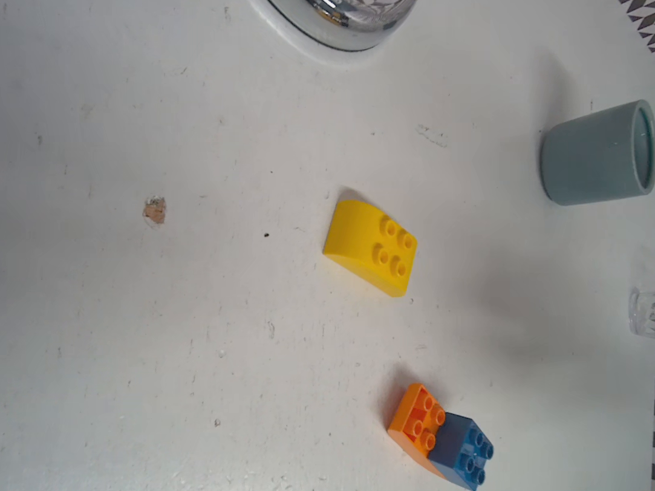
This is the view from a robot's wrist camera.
Would the mounted blue brick at (461, 453) fit inside a box that only just holds the grey-blue cup? Answer in JSON.
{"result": "yes"}

From the viewpoint of someone standing in front of the camera but facing away from the lens, on which side, right or left, does the grey-blue cup sit relative to the mounted blue brick at (461, 453)? Answer in JSON.
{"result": "right"}

Which would be more likely to stick out past the edges of a small coaster if placed on it, the mounted blue brick at (461, 453) or the grey-blue cup? Answer in JSON.
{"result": "the grey-blue cup"}

If a robot used the grey-blue cup's position as its estimate of where the mounted blue brick at (461, 453) is, which way would that estimate be off in the image, left or right? Answer in JSON.
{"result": "right"}

If a loop walks image rows from top to bottom, which of the grey-blue cup or the mounted blue brick at (461, 453) does it hit first? Answer in JSON.
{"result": "the grey-blue cup"}

Which of the grey-blue cup or the yellow lego brick at (369, 247) could a straight wire from the camera reach using the shorter length? Answer in JSON.
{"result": "the yellow lego brick"}

